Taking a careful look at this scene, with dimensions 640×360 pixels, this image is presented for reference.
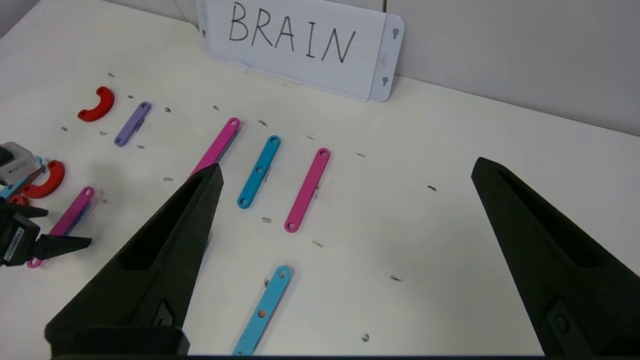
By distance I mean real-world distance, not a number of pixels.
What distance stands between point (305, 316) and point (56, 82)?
24.81 inches

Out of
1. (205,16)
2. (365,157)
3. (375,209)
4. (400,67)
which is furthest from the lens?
(205,16)

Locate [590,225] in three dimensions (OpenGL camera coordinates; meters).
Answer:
(0.320, -0.050, -0.385)

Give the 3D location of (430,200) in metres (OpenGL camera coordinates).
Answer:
(0.140, -0.022, -0.422)

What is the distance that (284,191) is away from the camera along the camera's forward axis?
45.3 centimetres

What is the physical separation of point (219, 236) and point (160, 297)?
372 mm

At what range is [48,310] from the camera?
0.42m

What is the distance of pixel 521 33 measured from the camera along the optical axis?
1.232 ft

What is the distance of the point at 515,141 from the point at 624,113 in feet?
0.42

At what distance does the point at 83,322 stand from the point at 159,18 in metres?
0.73

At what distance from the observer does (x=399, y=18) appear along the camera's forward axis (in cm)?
41.7

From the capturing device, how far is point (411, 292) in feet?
1.24

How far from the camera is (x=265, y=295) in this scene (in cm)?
38.7

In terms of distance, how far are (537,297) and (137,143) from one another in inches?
22.24

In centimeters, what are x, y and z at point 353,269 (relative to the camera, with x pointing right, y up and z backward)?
(3.8, -10.5, -39.8)

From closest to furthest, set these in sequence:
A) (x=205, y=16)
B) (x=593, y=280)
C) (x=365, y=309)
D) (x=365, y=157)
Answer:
1. (x=593, y=280)
2. (x=365, y=309)
3. (x=365, y=157)
4. (x=205, y=16)

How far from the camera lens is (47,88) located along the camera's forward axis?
0.60 metres

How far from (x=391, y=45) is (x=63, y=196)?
1.758ft

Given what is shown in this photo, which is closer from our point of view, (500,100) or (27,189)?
(500,100)

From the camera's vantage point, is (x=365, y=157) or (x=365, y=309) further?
(x=365, y=157)

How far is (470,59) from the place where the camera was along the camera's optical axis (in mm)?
432

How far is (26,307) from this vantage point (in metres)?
0.43
